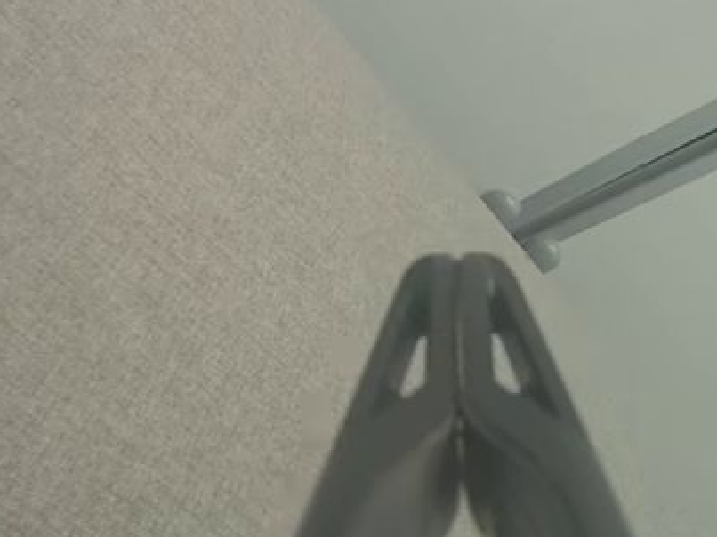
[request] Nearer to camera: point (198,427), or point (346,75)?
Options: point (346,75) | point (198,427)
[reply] point (198,427)
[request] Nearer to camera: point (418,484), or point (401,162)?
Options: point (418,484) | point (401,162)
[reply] point (418,484)
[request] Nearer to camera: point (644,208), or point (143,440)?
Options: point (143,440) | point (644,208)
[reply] point (143,440)
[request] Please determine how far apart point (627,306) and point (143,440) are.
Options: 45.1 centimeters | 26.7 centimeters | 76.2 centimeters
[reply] 76.2 centimeters
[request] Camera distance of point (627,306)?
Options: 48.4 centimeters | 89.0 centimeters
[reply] 89.0 centimeters
